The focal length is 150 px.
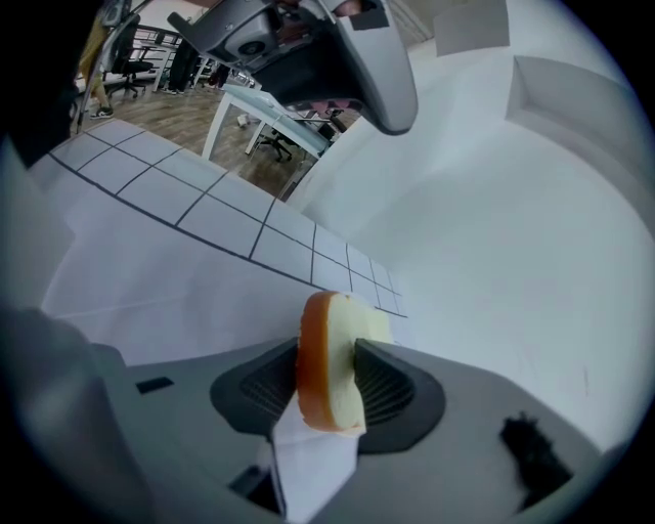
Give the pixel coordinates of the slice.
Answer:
(331, 359)

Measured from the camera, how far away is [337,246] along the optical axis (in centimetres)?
24.7

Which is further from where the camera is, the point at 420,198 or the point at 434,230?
the point at 420,198

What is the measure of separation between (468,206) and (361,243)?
1.106ft

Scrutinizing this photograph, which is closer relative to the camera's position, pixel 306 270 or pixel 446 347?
pixel 306 270

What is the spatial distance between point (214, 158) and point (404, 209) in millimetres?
2103

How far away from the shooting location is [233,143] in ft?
5.49

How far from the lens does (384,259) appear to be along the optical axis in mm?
430

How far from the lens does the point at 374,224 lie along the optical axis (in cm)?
51.2

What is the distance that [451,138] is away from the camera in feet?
0.92

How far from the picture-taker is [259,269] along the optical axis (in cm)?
13.4

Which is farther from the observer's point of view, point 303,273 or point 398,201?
point 398,201

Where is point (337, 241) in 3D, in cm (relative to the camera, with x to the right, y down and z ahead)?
(1.4, -3.4, 25.5)

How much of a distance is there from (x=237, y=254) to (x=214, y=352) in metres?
0.08

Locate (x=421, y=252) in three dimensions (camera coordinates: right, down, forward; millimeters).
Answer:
(228, -22, 349)

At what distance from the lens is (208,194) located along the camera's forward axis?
127 mm

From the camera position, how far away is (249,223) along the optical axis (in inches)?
5.88

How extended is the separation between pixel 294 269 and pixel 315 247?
56 millimetres
